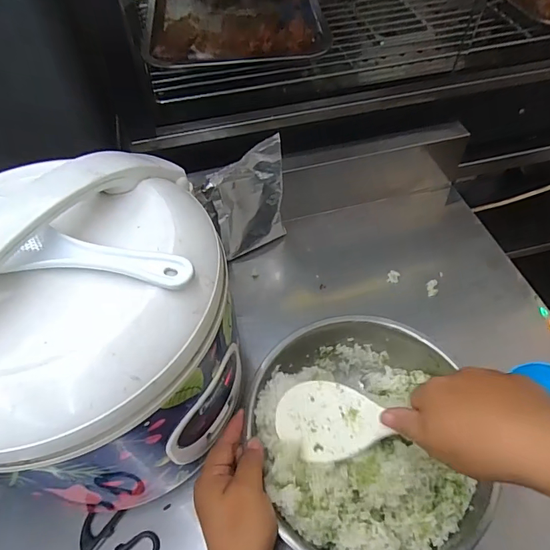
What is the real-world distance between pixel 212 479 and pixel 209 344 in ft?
0.39

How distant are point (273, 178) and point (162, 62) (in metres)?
0.23

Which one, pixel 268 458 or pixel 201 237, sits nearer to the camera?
pixel 201 237

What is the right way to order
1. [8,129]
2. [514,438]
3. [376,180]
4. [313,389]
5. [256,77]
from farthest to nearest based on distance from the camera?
[376,180] > [256,77] > [8,129] > [313,389] > [514,438]

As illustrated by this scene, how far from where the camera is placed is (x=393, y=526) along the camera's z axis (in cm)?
34.6

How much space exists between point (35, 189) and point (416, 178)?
553 mm

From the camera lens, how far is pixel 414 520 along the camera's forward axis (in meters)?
0.34

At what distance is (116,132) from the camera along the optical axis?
0.56m

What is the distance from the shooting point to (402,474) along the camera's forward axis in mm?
343

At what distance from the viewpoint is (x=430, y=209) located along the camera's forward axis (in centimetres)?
67.6

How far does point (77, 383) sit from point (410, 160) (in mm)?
589

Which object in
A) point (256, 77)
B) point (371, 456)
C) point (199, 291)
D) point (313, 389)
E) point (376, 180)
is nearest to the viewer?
point (199, 291)

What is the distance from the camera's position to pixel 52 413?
0.24m

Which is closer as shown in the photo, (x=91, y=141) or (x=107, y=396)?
(x=107, y=396)

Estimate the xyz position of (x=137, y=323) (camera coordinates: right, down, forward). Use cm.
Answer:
(-8.4, 3.0, 26.1)

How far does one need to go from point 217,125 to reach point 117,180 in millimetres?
338

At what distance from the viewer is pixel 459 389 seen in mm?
279

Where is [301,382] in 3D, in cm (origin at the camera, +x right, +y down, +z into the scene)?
(2.4, 9.8, 38.7)

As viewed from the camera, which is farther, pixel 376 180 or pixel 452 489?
pixel 376 180

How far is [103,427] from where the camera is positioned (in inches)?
9.83

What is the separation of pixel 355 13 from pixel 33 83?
0.53m

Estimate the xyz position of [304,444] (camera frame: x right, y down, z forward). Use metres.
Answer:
(0.025, 0.145, 0.366)

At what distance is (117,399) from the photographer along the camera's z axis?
24.6 cm
